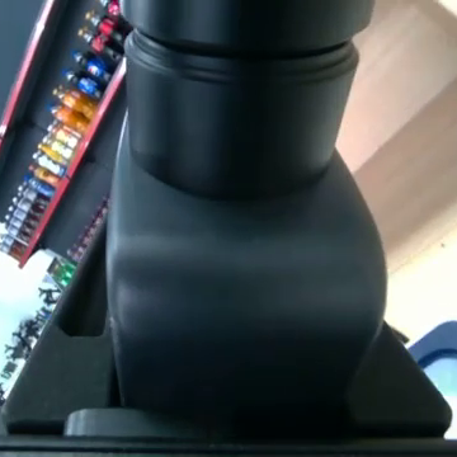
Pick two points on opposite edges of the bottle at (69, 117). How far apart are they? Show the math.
True size ~ 19.6 cm
Edges: (50, 106), (86, 127)
Apparent size = sqrt((86 - 50)**2 + (127 - 106)**2) = 42 px
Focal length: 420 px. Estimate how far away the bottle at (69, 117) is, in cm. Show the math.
Depth = focal length * true size / apparent size = 420 * 19.6 / 42 = 196.0 cm
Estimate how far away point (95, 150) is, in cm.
228.3
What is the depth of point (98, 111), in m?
1.982
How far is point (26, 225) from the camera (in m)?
2.320
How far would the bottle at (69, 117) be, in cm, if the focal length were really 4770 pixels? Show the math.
Depth = focal length * true size / apparent size = 4770 * 19.6 / 42 = 2226.0 cm
